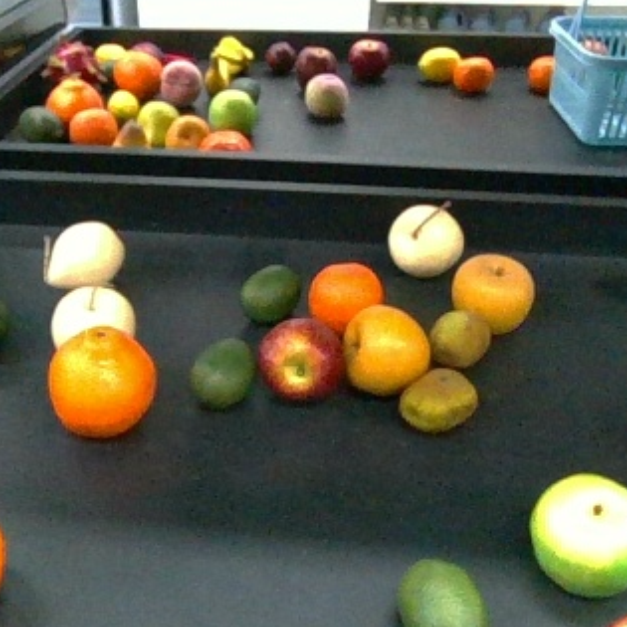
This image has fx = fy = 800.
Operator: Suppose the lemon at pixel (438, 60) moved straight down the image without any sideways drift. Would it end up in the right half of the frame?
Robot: yes
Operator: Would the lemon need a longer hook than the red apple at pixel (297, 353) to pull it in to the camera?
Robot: yes
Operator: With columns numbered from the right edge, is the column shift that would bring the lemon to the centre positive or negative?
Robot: positive
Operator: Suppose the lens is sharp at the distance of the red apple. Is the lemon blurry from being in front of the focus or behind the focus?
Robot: behind the focus
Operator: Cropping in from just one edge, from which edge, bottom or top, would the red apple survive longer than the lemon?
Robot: top
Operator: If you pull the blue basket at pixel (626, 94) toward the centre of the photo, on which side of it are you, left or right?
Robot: left
